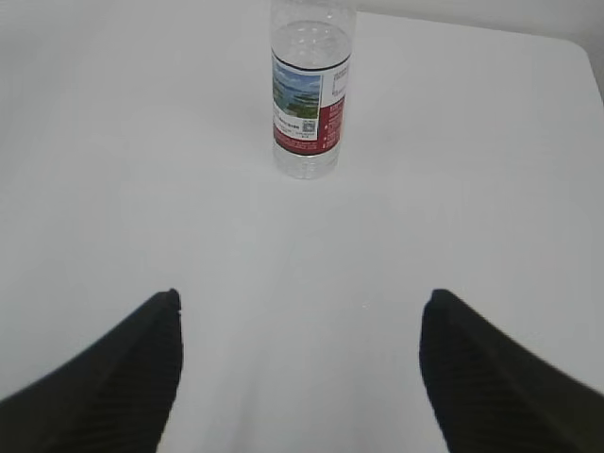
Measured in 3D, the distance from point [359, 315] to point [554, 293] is 159 millimeters.
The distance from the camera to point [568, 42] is 590 millimeters.
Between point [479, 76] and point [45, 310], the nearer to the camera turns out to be point [45, 310].
